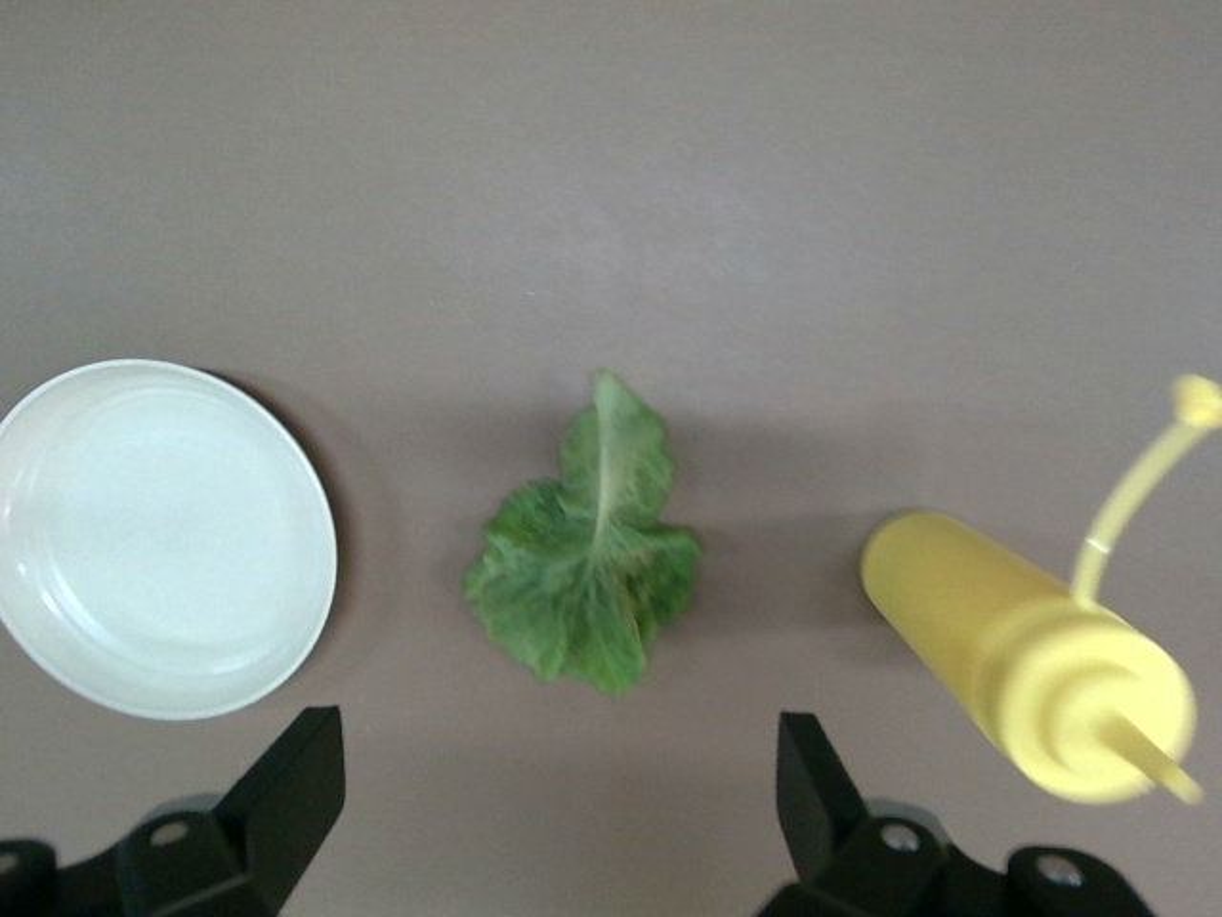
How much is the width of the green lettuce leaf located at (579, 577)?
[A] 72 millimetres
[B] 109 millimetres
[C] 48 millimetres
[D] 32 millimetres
[B] 109 millimetres

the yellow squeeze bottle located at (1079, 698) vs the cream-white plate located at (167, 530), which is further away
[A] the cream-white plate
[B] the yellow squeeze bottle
[A] the cream-white plate

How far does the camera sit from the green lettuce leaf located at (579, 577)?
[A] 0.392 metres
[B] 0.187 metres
[A] 0.392 metres

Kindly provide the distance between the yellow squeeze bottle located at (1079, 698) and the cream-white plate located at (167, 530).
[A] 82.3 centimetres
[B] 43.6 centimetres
[B] 43.6 centimetres

